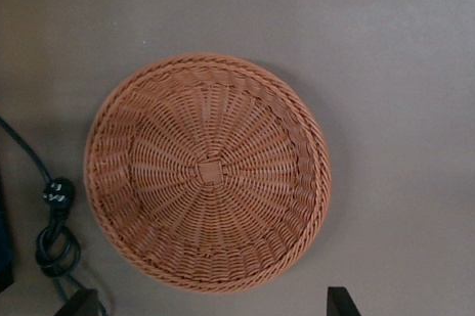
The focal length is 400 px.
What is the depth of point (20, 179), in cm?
53.6
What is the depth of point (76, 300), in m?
0.130
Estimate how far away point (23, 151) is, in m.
0.528
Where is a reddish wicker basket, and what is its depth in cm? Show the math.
Position in the image: (208, 165)
Edges: (85, 173), (329, 173)
Span in pixels = 329 - 85 = 244 px
True span ≈ 28.7 cm
Distance = focal length × true span / span in pixels = 400 × 28.7 / 244 = 47.0 cm
